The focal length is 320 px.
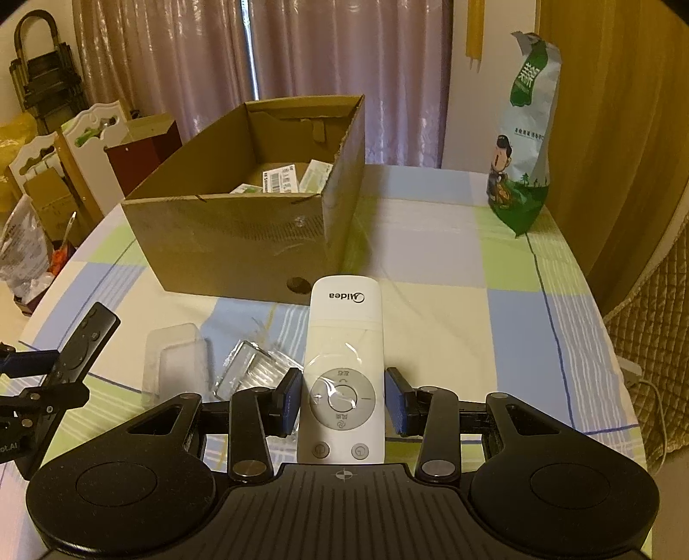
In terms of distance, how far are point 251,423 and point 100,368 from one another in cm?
31.5

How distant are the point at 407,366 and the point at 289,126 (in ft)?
1.434

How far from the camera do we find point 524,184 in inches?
13.15

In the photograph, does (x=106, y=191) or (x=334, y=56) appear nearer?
(x=106, y=191)

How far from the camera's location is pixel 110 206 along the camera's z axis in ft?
2.908

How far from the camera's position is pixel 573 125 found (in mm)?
409

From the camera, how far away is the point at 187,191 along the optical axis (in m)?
0.361

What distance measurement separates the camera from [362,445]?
120 millimetres

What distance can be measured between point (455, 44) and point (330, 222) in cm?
106.0

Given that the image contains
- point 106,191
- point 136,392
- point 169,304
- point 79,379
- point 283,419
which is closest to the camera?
point 283,419

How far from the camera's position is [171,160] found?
1.034 feet

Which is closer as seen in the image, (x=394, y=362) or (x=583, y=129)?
(x=394, y=362)

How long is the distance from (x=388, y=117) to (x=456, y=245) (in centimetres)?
106.7

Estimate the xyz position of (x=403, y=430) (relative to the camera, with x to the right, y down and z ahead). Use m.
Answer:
(0.018, 0.042, 0.094)

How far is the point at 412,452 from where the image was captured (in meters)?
0.215

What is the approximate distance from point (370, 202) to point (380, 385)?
14.01 inches

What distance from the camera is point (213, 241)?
0.270m

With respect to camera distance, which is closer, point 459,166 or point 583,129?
point 583,129

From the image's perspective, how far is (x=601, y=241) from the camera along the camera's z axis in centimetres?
56.8

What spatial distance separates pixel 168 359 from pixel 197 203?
0.505ft

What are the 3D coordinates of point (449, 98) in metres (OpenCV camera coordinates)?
(0.411, -0.782, 1.039)

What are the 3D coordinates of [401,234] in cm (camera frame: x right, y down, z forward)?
(7.0, -7.8, 39.2)

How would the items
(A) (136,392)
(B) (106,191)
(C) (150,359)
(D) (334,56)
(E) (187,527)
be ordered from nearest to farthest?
(E) (187,527) → (A) (136,392) → (C) (150,359) → (B) (106,191) → (D) (334,56)
